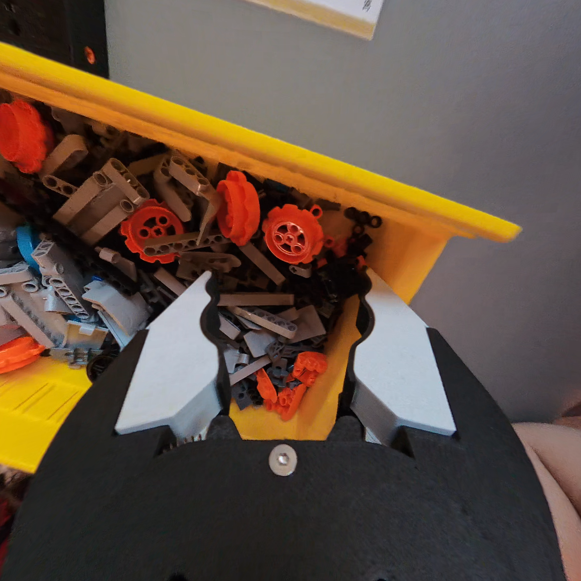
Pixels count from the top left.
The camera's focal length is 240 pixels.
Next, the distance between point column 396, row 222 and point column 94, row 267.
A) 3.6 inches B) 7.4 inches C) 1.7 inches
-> B
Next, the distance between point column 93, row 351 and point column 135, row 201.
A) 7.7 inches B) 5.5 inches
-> B
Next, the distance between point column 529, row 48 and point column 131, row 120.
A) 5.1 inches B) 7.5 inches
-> B
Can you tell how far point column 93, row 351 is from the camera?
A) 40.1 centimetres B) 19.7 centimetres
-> B
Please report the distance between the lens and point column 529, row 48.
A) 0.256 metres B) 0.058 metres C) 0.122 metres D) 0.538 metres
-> C
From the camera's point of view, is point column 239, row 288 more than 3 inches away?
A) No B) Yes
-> B
